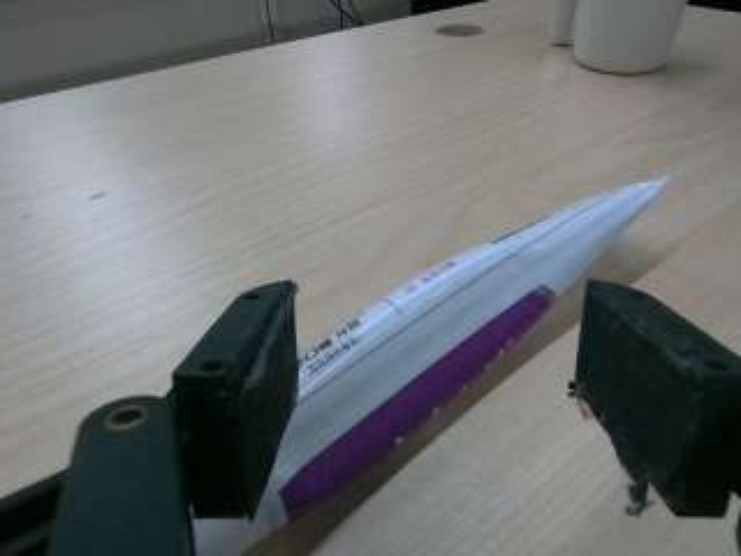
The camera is 12.7 centimetres above the table.
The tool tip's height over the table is 4.9 centimetres.
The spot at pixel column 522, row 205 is 0.0 centimetres above the table.
